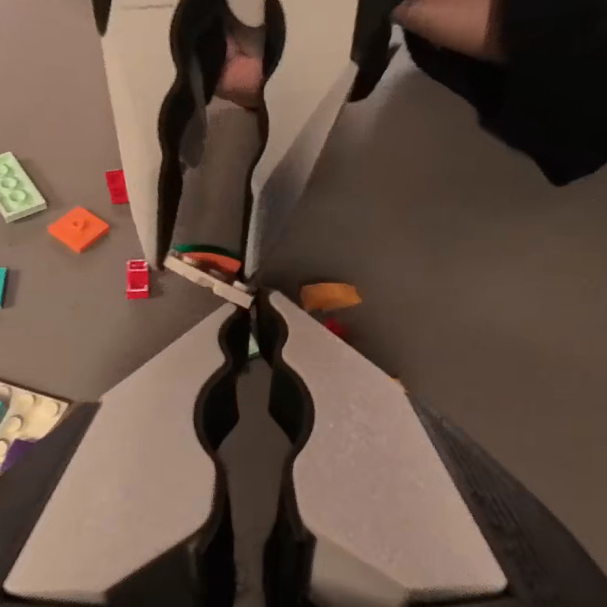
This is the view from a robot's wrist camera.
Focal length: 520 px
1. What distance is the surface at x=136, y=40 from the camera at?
0.145 m.
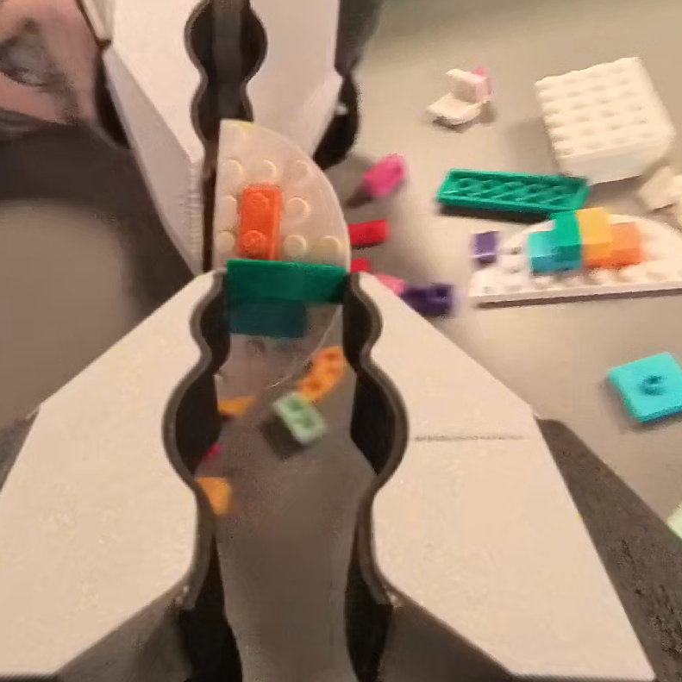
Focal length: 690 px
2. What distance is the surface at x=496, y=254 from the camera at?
0.221 m.
